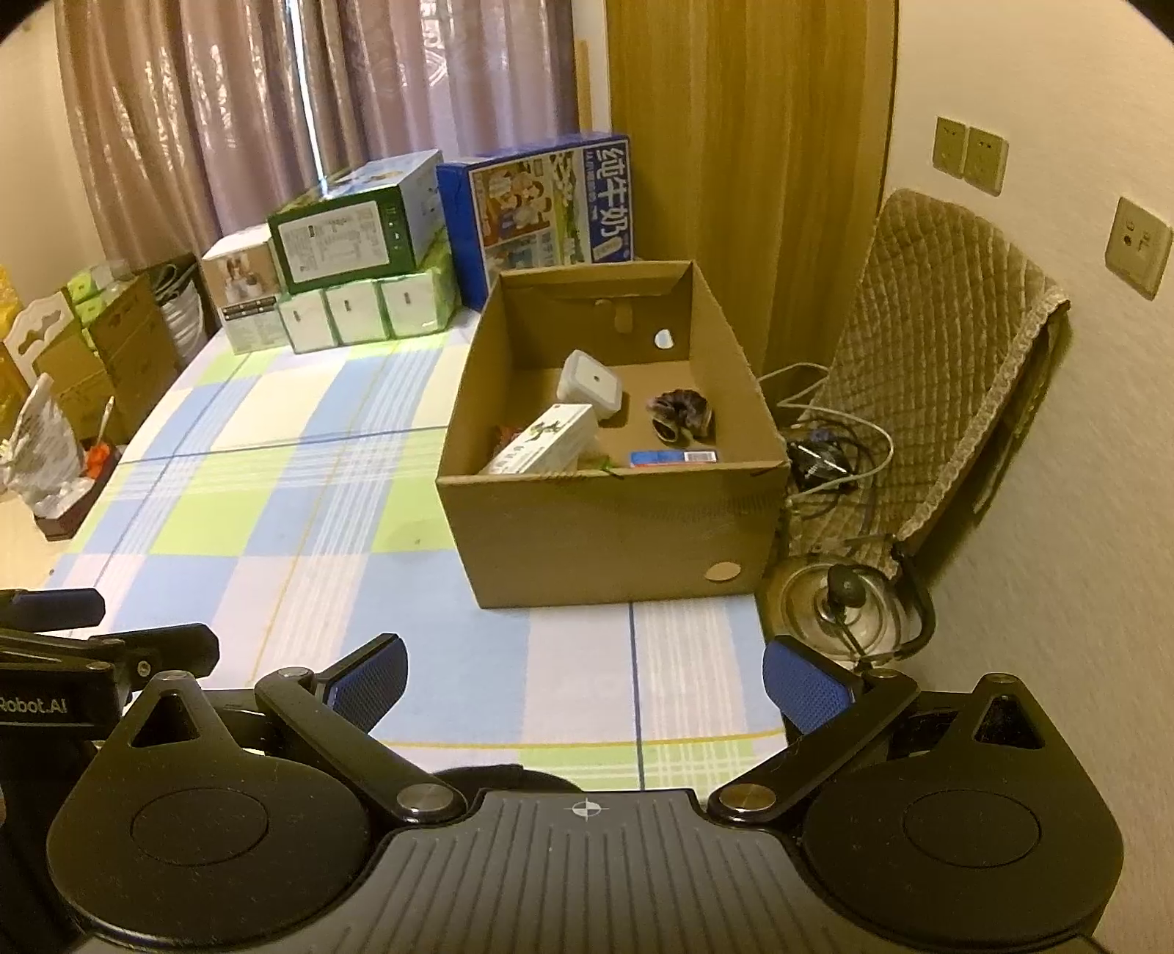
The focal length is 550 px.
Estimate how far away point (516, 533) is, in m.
0.35
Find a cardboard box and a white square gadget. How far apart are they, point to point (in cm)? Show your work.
Cardboard box: pixel (608, 521), depth ≈ 34.2 cm
White square gadget: pixel (588, 380), depth ≈ 53.8 cm
Offset in the image plane ≈ 13.6 cm
Depth offset = 53.8 - 34.2 = 19.6 cm
Distance = √(offset in the image plane² + depth offset²) = √(13.6² + 19.6²) = 23.9 cm
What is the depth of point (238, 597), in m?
0.43
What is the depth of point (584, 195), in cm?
71.3
